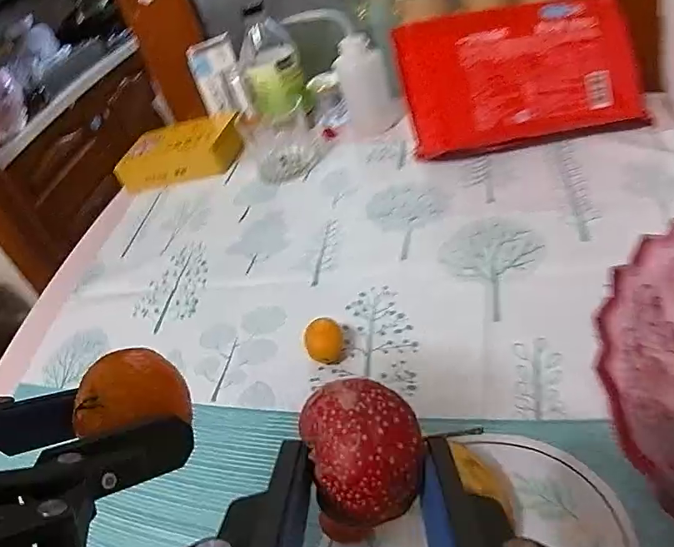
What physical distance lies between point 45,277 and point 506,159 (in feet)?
4.255

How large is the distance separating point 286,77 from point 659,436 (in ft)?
1.958

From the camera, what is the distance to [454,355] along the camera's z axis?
376mm

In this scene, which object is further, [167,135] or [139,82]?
[139,82]

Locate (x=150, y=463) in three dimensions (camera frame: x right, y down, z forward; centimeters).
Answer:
(-5.8, 5.7, 14.0)

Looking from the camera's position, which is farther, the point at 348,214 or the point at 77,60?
the point at 77,60

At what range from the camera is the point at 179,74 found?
0.783 meters

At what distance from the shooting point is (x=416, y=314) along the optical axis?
0.415 m

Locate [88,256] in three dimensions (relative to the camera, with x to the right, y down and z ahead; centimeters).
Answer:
(-33.9, -3.0, 63.8)

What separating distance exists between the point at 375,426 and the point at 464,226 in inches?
15.52

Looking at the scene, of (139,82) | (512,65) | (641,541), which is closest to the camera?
(641,541)

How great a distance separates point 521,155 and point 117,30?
75.30 inches

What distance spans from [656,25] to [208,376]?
26.95 inches

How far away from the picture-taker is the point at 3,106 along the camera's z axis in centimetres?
124.0

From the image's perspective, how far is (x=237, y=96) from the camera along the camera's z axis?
2.285ft

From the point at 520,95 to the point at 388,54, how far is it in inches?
7.50

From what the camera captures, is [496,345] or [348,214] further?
[348,214]

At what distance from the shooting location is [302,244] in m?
0.520

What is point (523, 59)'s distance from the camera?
0.488m

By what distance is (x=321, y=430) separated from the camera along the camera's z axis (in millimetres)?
110

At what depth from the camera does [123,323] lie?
512mm

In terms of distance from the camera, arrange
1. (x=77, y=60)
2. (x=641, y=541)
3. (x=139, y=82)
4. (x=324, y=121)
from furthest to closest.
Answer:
(x=139, y=82) > (x=77, y=60) > (x=324, y=121) > (x=641, y=541)

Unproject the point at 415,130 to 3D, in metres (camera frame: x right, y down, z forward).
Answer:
(0.085, -0.161, 0.548)
